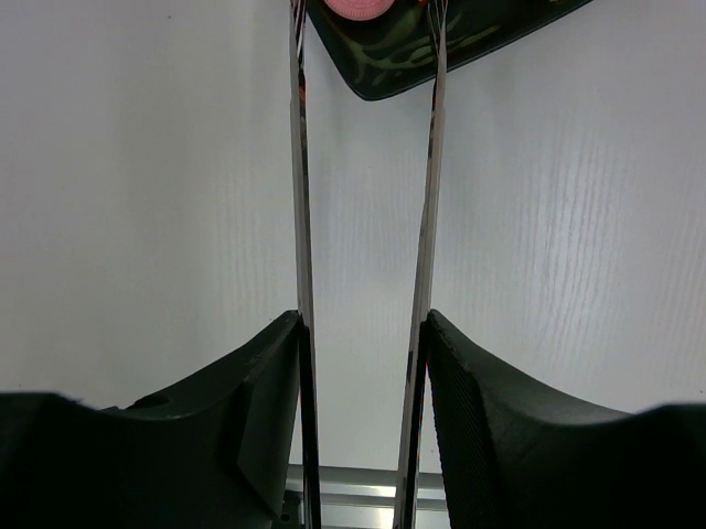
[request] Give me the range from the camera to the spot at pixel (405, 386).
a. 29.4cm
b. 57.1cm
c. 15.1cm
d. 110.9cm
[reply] a. 29.4cm
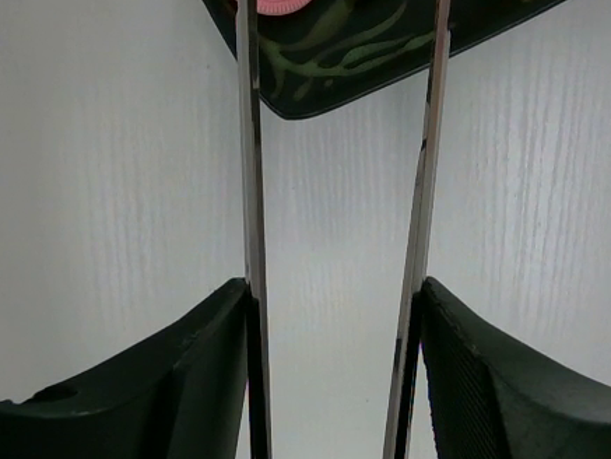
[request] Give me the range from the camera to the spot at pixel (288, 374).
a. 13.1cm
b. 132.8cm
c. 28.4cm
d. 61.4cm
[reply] c. 28.4cm
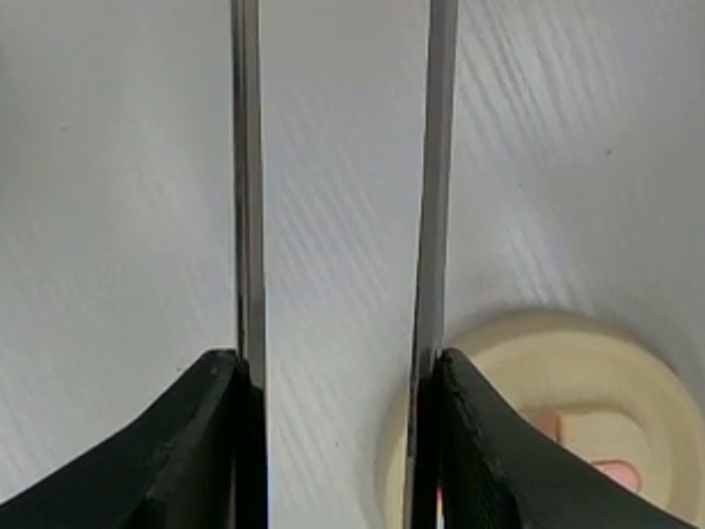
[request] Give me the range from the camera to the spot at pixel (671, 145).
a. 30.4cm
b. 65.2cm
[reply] a. 30.4cm
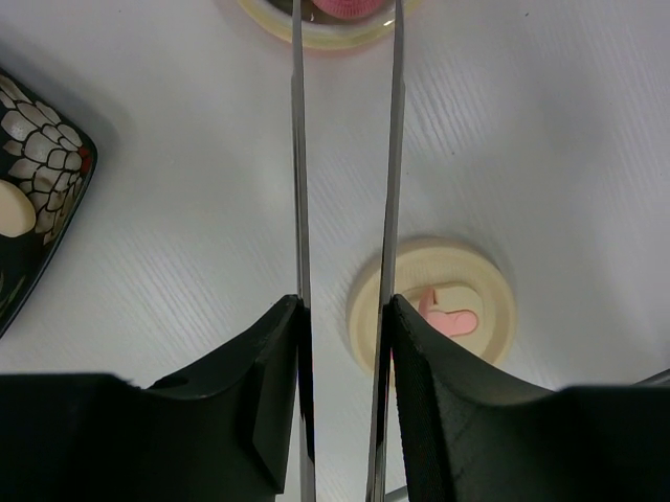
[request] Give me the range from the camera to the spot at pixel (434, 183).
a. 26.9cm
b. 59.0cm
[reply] a. 26.9cm
